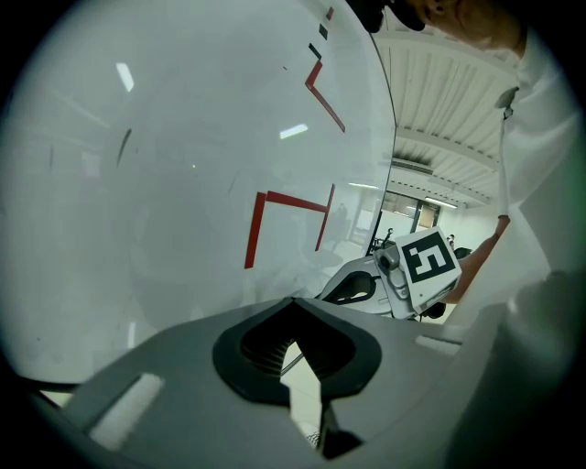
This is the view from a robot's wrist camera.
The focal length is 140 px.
<question>Which is further into the scene, the spot at pixel (197, 237) or the spot at pixel (359, 238)? Use a full sentence.</question>
<answer>Of the spot at pixel (197, 237) and the spot at pixel (359, 238), the more distant from the viewpoint is the spot at pixel (359, 238).</answer>
<question>Seen from the camera, which is farther off, the spot at pixel (317, 292) or the spot at pixel (354, 112)? Use a full sentence.</question>
<answer>When the spot at pixel (317, 292) and the spot at pixel (354, 112) are compared by camera distance, the farther is the spot at pixel (317, 292).</answer>
<question>Say the depth of the spot at pixel (174, 165). (in centimeters) Use a full sentence.</question>
<answer>By my estimate, the spot at pixel (174, 165) is 6.7 cm from the camera.</answer>
<question>Tell me: the spot at pixel (346, 245) or the spot at pixel (214, 124), which is nearer the camera? Use a full sentence.</question>
<answer>Weighing the spot at pixel (346, 245) against the spot at pixel (214, 124) for camera distance, the nearer is the spot at pixel (214, 124).</answer>
<question>For the log: distance between the spot at pixel (354, 112) and the spot at pixel (317, 292)? (in centimeters) Use a full sentence.</question>
<answer>The spot at pixel (354, 112) and the spot at pixel (317, 292) sit about 41.4 cm from each other.</answer>
